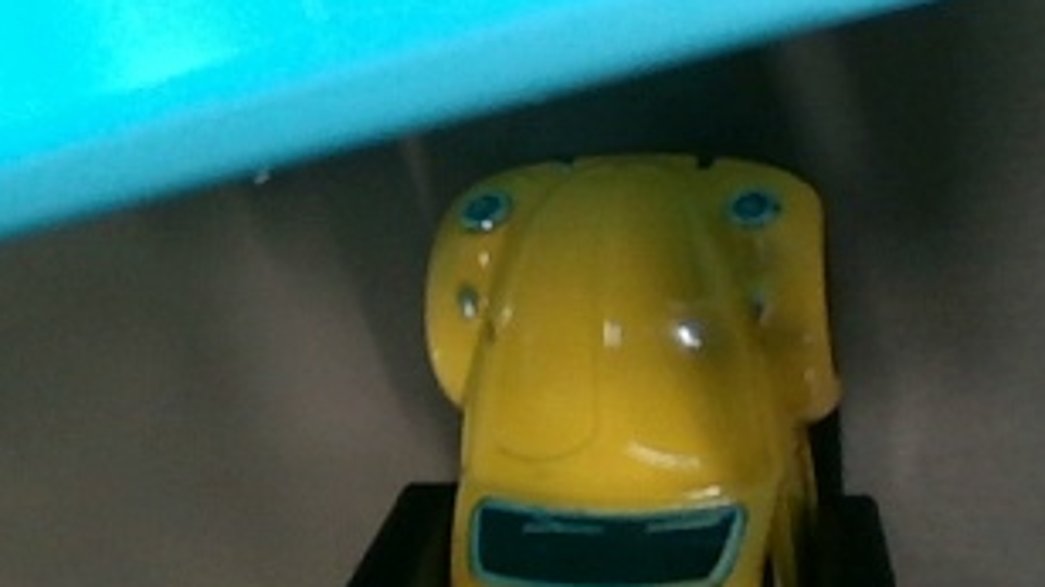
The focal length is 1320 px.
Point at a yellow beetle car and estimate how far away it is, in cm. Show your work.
Position in the image: (622, 307)
Endpoints: (452, 550), (811, 526)
Size in pixels = √((811 - 452)² + (550 - 526)²) = 360 px
Real size ≈ 4.0 cm
Depth = focal length · real size / size in pixels = 1320 · 4.0 / 360 = 14.7 cm
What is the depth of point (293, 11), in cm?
17.9
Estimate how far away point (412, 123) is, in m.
0.084
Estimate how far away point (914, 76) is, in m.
0.166
